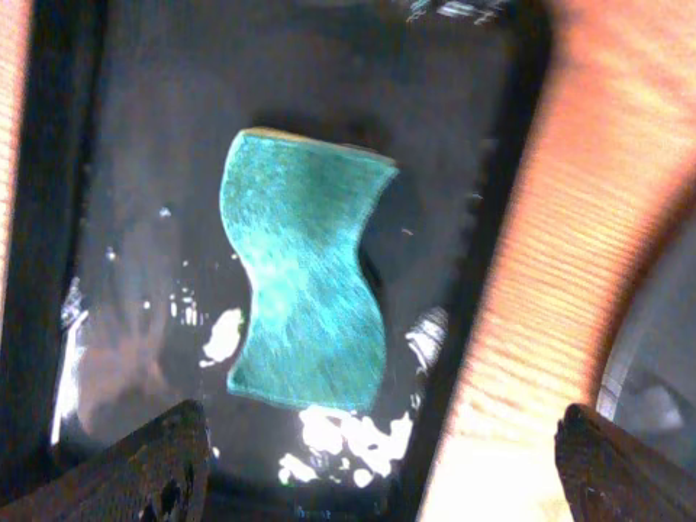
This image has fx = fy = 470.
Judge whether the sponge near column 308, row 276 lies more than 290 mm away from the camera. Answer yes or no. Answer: no
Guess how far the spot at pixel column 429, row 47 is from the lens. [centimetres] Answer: 20.5 cm
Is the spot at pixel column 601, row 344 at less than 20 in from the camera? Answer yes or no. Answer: yes
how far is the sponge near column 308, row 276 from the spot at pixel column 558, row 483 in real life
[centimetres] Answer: 18.7 cm
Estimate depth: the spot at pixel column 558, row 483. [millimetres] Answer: 254 mm
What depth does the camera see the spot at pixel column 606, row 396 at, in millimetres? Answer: 229 mm
